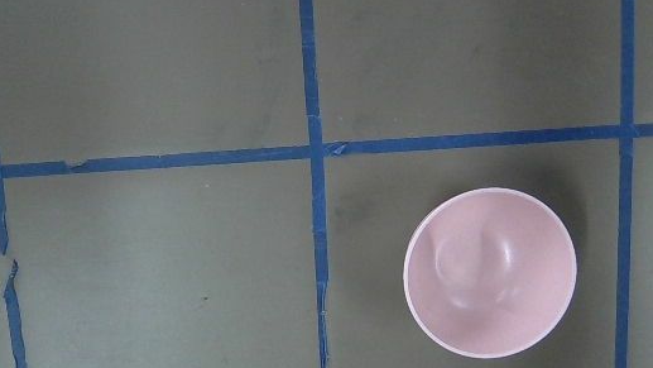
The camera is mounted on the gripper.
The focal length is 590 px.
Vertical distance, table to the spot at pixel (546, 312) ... 45 millimetres
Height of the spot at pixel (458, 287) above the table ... 0 millimetres
